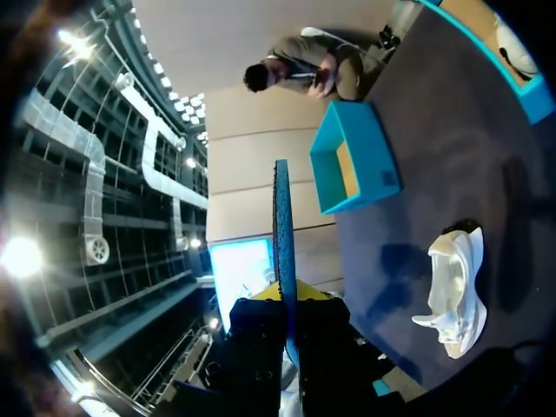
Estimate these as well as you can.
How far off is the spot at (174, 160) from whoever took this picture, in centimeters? 535.9 centimeters
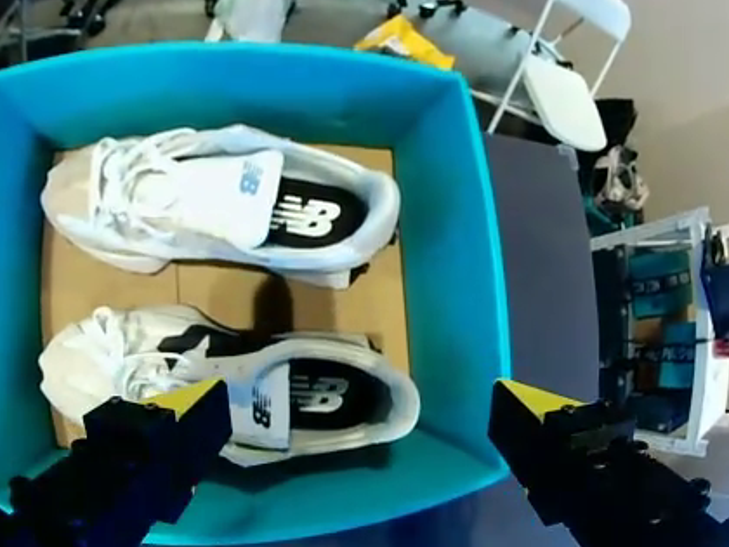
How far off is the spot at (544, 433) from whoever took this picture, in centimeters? 7.8 centimeters
